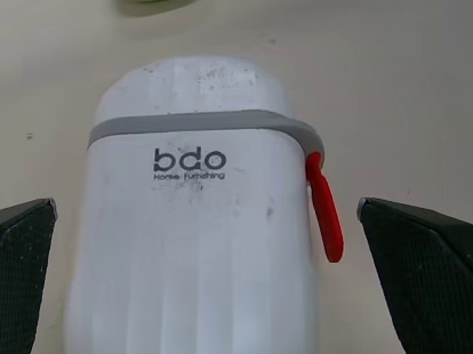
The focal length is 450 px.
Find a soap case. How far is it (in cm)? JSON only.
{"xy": [195, 270], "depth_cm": 11.6}
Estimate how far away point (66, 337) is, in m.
0.12
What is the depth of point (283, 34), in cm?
22.6
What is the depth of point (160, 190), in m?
0.13
